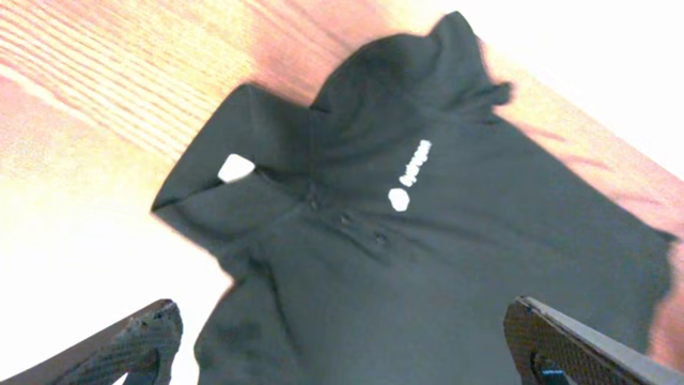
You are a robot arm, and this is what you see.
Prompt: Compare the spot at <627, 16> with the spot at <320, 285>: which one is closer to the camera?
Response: spot at <320, 285>

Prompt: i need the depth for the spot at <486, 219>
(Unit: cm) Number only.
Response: 44.7

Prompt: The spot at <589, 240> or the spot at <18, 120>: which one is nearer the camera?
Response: spot at <18, 120>

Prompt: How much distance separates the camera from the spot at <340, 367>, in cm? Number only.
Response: 36.5

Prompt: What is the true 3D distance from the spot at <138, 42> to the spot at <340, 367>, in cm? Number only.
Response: 39.7

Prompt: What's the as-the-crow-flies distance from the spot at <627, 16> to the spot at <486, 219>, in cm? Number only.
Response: 37.3

